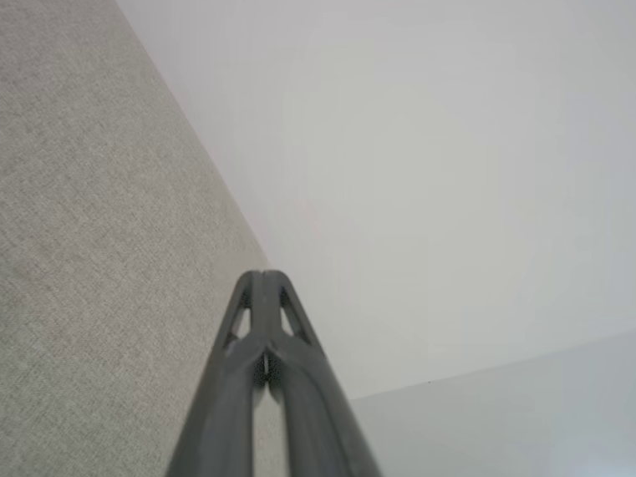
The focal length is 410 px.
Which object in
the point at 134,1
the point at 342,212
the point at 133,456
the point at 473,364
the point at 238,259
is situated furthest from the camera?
the point at 473,364

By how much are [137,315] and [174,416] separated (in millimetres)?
62

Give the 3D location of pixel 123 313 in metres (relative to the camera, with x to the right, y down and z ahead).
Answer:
(-0.107, 0.042, 0.219)

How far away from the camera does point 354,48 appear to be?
1.734 feet

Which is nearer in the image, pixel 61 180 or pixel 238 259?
pixel 61 180

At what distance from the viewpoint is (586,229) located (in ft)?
2.189

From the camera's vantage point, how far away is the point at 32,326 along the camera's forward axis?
0.167 m

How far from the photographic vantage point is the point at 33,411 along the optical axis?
15.9 centimetres

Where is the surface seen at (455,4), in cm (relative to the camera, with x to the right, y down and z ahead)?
(16.2, -27.8, 49.5)

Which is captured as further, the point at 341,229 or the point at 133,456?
the point at 341,229

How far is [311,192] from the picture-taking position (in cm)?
64.6

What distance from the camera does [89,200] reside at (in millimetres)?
222

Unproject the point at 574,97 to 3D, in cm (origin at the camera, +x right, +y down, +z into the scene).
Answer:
(32.4, -18.1, 55.2)

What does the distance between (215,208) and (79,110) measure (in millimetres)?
158

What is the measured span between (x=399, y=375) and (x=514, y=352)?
8.52 inches

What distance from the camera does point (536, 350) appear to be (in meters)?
0.823

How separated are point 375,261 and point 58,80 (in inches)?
22.21

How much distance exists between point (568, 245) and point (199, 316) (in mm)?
617

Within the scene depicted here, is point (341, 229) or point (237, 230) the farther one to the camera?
point (341, 229)

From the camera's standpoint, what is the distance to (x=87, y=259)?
207 mm

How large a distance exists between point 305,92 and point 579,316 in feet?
2.005

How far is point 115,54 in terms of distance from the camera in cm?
31.3

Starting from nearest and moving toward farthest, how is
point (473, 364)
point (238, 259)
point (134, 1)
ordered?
point (238, 259) → point (134, 1) → point (473, 364)
